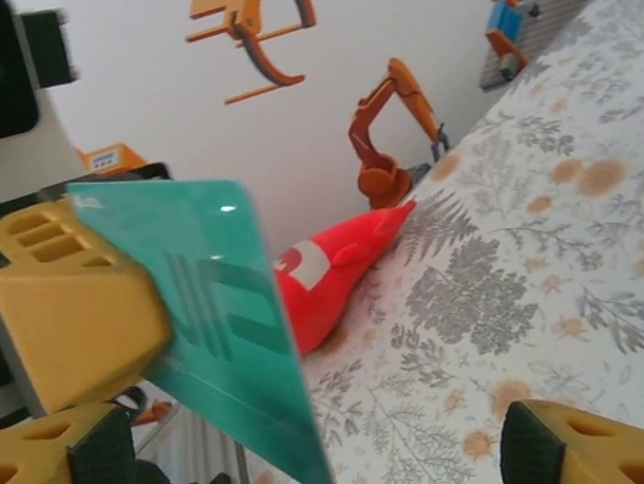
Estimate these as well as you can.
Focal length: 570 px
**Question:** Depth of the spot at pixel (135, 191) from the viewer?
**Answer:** Approximately 10.6 centimetres

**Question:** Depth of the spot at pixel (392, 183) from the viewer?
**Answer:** Approximately 77.1 centimetres

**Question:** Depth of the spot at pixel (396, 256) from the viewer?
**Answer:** Approximately 62.6 centimetres

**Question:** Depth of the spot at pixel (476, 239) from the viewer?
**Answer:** Approximately 54.2 centimetres

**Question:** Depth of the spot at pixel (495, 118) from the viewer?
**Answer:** Approximately 65.3 centimetres

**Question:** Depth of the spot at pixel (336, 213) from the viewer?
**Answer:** Approximately 76.5 centimetres

